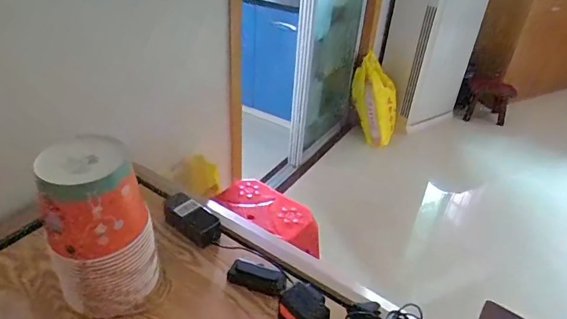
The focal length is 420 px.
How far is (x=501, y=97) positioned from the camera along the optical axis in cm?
259.7

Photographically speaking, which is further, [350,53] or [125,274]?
[350,53]

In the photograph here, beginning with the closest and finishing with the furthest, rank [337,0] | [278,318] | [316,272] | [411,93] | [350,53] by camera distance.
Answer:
[278,318], [316,272], [337,0], [350,53], [411,93]

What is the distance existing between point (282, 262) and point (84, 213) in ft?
1.238

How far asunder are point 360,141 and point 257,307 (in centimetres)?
189.5

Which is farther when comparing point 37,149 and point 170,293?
point 37,149

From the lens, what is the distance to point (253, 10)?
6.837 feet

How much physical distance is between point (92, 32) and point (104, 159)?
0.733 m

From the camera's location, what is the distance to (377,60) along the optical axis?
7.090 feet

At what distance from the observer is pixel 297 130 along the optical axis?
7.470 ft

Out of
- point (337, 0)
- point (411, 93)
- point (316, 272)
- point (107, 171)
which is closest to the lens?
point (107, 171)

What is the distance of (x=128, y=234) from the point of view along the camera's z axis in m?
0.635

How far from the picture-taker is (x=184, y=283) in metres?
0.753

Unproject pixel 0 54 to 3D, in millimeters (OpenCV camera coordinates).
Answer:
(-727, -268, 1066)

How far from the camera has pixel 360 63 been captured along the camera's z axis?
7.128ft

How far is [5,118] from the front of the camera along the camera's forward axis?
1.113 m

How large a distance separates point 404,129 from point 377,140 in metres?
0.173

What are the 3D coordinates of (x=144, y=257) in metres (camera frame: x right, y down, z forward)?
(-0.224, 0.158, 0.679)

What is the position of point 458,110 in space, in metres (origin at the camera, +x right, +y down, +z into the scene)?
(1.070, -0.301, 2.639)

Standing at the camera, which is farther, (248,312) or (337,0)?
(337,0)

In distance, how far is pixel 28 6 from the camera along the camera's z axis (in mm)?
1047

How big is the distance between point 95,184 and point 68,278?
0.182 meters

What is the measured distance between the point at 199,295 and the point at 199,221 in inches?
6.29
